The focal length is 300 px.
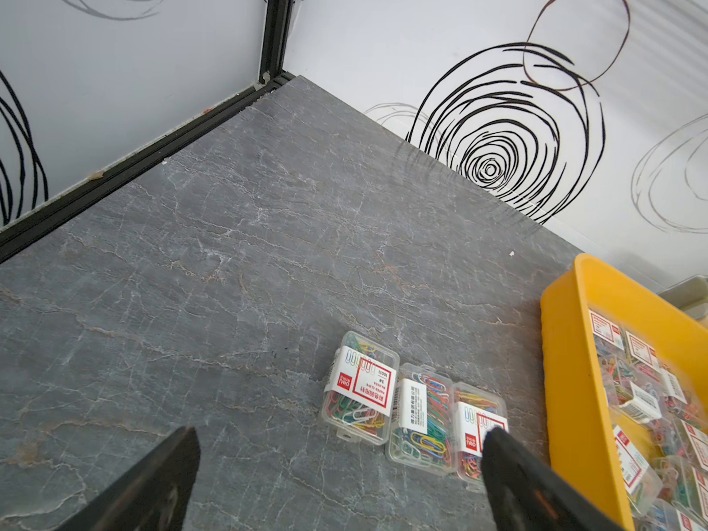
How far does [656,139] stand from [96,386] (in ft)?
2.385

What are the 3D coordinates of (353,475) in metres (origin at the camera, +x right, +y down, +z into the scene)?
(0.000, 0.142, 0.214)

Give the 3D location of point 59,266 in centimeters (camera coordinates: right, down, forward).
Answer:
(-21.9, 0.0, 21.1)

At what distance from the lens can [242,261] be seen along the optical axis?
0.274 m

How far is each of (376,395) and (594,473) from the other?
0.171 metres

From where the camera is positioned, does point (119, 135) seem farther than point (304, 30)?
No

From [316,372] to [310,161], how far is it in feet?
0.862

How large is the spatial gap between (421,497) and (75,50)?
1.471 ft

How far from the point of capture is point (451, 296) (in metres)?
0.357

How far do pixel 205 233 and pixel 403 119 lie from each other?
1.395 ft

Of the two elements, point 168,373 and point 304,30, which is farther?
point 304,30

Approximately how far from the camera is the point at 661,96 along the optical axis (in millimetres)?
438

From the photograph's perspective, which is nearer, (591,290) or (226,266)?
(226,266)

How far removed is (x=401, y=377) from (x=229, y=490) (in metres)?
0.142

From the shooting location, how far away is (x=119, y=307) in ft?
0.696

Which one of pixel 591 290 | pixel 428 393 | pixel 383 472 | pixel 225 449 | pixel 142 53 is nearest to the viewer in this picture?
pixel 225 449

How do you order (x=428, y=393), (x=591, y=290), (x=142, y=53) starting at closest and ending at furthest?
(x=428, y=393)
(x=142, y=53)
(x=591, y=290)

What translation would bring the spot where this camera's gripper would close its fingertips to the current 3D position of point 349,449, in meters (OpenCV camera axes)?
(0.000, 0.079, 0.128)

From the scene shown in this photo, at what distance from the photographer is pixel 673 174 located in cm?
48.7

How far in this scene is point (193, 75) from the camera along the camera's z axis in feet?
1.271

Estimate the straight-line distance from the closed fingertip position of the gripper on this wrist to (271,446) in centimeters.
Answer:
13.8

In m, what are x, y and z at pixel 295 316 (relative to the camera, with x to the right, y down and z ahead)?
(-0.053, 0.043, 0.264)

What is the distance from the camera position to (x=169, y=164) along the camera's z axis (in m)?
0.302

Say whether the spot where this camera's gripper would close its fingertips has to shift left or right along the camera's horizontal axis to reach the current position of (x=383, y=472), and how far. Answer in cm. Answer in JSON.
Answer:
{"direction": "right", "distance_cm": 2.6}

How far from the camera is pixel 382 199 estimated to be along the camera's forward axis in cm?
41.1

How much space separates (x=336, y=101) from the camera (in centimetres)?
51.5

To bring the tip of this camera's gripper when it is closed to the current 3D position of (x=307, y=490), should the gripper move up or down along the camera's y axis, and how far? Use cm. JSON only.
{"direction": "down", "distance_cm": 9.1}
